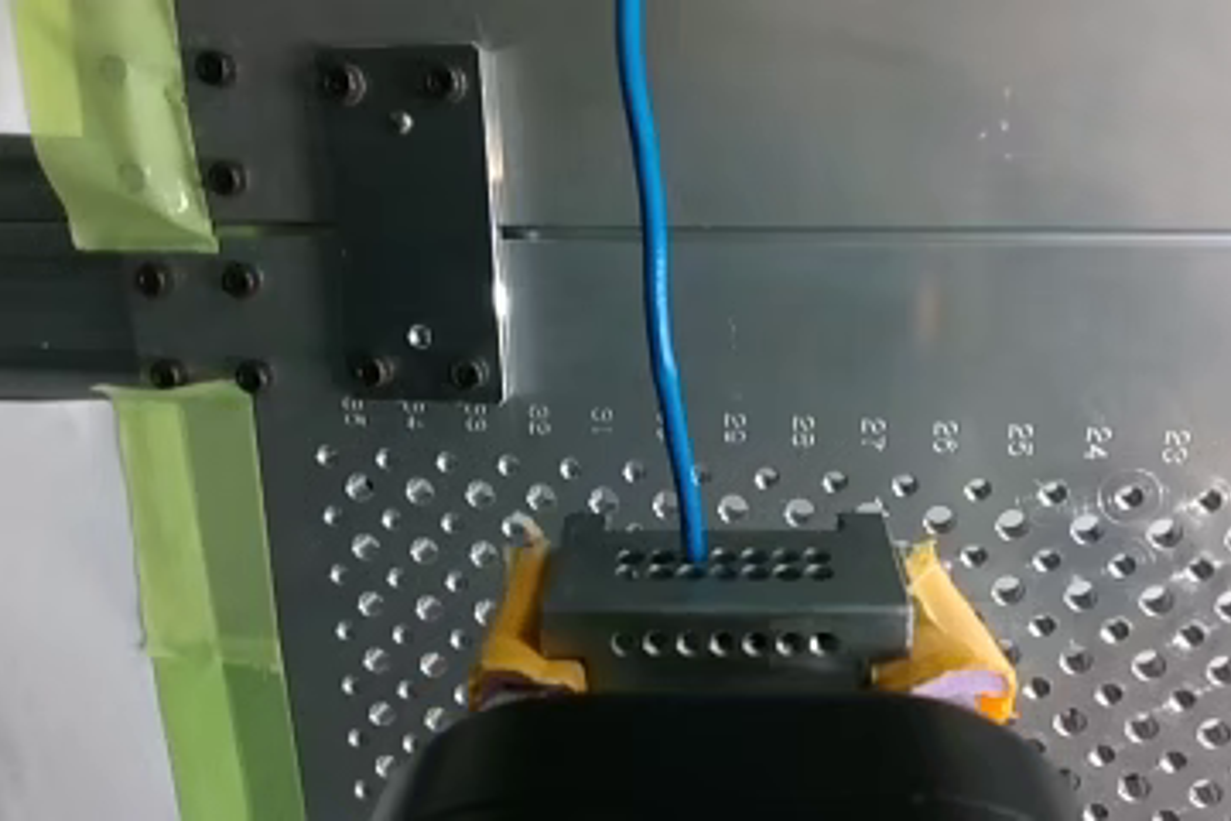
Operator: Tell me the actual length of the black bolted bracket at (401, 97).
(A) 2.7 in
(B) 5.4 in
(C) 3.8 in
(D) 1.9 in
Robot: C
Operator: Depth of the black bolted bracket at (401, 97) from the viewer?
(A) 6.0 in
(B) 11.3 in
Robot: B
